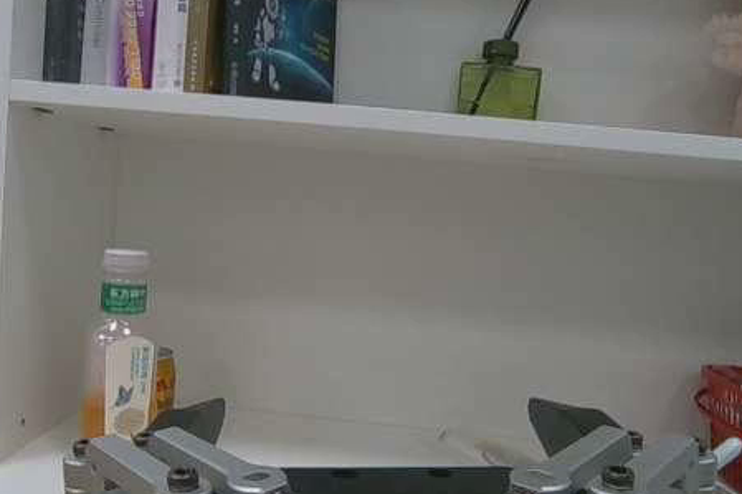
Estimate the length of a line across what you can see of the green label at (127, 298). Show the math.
Actual size: about 3.8 cm
Edges: (101, 298), (146, 298)
Apparent size = 146 - 101 = 45 px
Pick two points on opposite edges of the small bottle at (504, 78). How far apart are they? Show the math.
Actual size: about 8.5 cm
Edges: (460, 74), (538, 81)
Apparent size = sqrt((538 - 460)^2 + (81 - 74)^2) = 78 px
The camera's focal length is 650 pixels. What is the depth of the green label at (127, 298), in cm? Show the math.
Depth = focal length * actual size / apparent size = 650 * 3.8 / 45 = 54.9 cm
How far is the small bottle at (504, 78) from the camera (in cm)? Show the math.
Depth = focal length * actual size / apparent size = 650 * 8.5 / 78 = 70.8 cm
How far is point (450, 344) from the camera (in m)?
0.776
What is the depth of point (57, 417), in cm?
68.6
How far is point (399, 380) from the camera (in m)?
0.783
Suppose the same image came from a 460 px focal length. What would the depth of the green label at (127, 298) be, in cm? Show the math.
Depth = focal length * actual size / apparent size = 460 * 3.8 / 45 = 38.8 cm
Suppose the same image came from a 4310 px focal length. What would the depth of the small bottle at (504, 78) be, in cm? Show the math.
Depth = focal length * actual size / apparent size = 4310 * 8.5 / 78 = 469.7 cm
